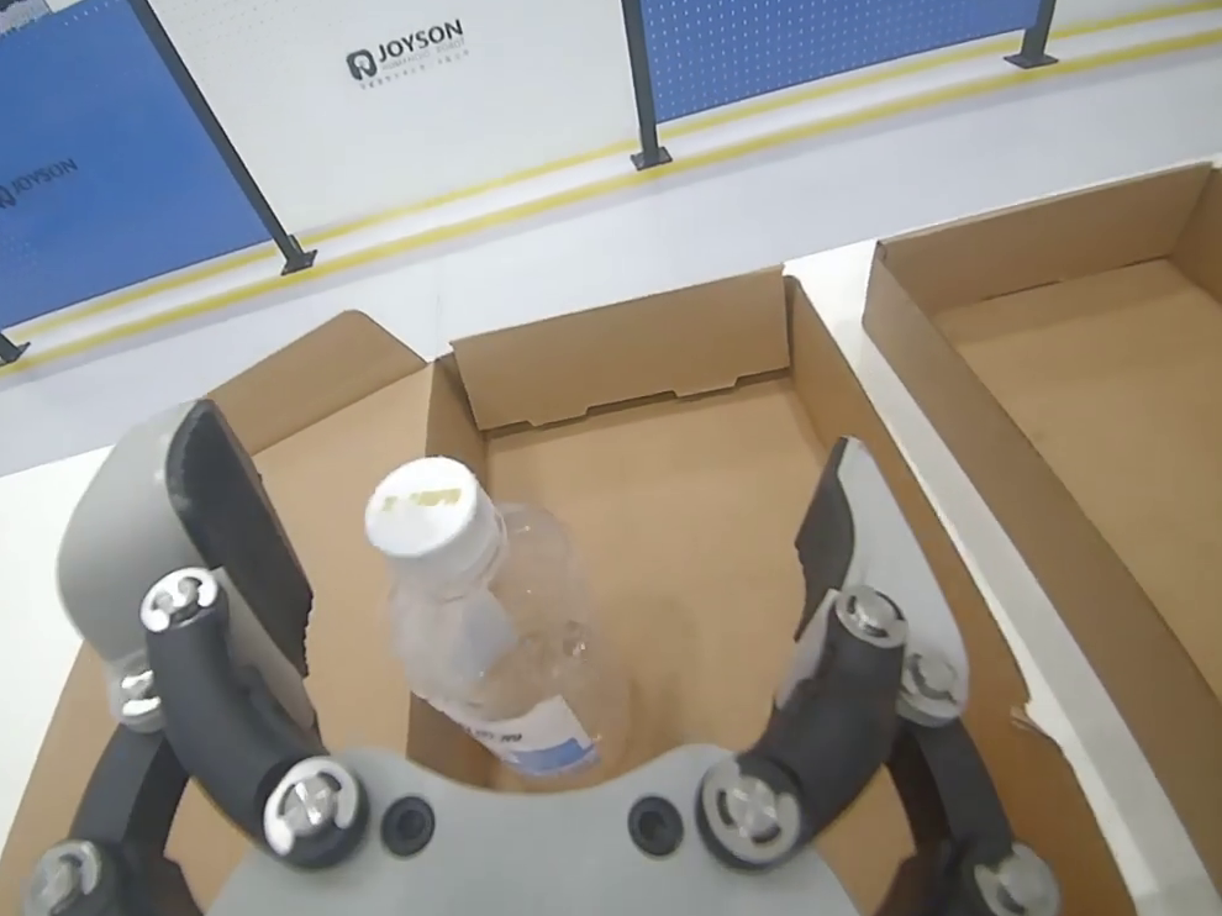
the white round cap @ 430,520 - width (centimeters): 3.2
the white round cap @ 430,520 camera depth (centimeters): 14.0
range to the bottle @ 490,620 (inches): 6.2
